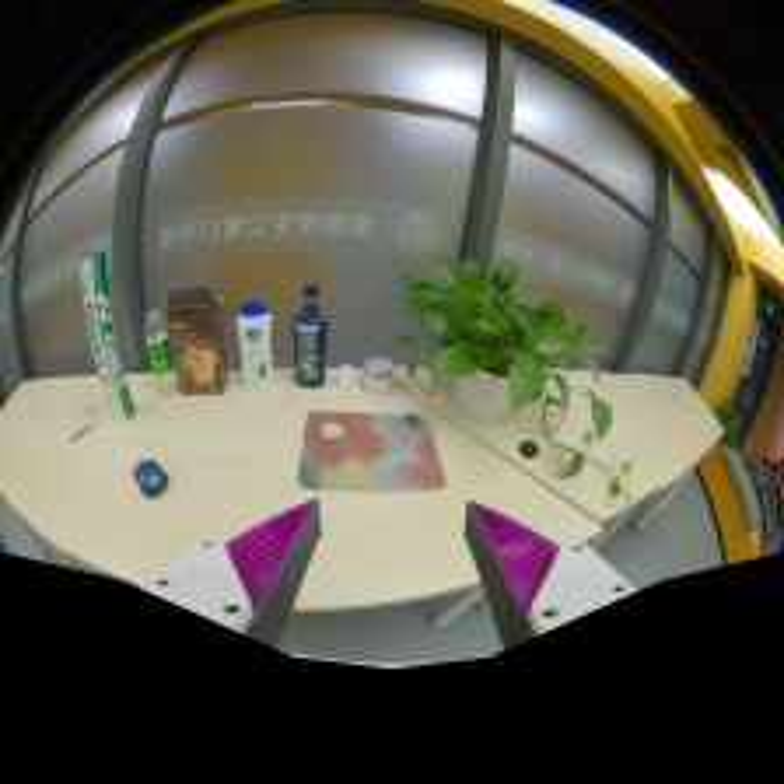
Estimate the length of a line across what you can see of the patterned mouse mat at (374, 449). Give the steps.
Actual size ≈ 25.4 cm
Edges: (302, 449), (435, 449)
Apparent size = 435 − 302 = 133 px
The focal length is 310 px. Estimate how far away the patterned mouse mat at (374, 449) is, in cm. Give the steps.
Depth = focal length × actual size / apparent size = 310 × 25.4 / 133 = 59.2 cm
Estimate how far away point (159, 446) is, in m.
0.466
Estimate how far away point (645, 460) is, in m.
0.623
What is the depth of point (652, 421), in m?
0.808
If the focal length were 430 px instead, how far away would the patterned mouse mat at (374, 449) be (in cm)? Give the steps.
Depth = focal length × actual size / apparent size = 430 × 25.4 / 133 = 82.1 cm
